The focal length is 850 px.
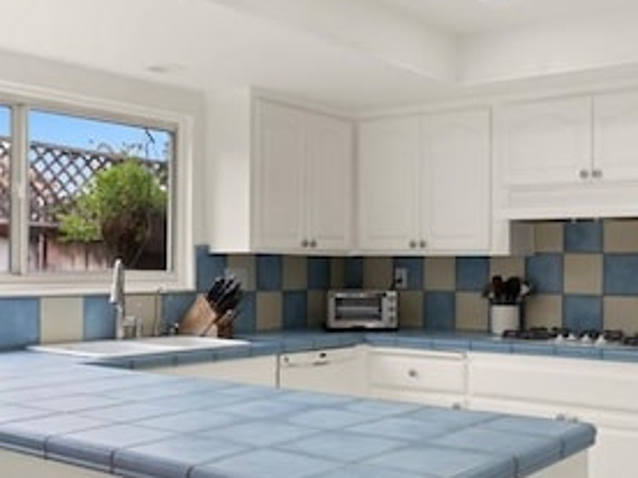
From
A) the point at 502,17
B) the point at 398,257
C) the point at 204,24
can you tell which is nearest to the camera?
the point at 204,24

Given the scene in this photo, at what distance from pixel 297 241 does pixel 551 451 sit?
2.77m

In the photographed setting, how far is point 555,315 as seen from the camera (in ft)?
13.9

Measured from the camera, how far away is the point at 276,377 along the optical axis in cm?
379

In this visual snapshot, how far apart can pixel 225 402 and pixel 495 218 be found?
2.30m

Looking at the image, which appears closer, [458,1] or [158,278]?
[458,1]

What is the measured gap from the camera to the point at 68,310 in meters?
3.70

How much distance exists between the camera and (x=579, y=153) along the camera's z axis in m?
3.81

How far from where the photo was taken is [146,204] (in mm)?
4170

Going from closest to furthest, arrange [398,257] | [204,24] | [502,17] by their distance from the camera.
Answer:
[204,24]
[502,17]
[398,257]

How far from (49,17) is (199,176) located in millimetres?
1366

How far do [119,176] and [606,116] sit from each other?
227cm

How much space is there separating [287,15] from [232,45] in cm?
34

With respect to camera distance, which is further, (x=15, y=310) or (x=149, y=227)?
(x=149, y=227)

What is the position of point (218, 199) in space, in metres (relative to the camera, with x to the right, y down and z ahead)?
(-0.49, -0.19, 4.21)

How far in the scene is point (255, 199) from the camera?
161 inches

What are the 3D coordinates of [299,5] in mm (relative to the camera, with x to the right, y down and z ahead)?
(-65, -841, 3109)

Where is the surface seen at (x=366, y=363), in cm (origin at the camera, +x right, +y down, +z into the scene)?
(24, 64, 426)

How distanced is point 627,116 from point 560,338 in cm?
106

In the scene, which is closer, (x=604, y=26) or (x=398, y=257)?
(x=604, y=26)

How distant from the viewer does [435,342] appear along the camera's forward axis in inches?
158

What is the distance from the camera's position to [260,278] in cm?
455

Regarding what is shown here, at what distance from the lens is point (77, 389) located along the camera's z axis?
2.40 m
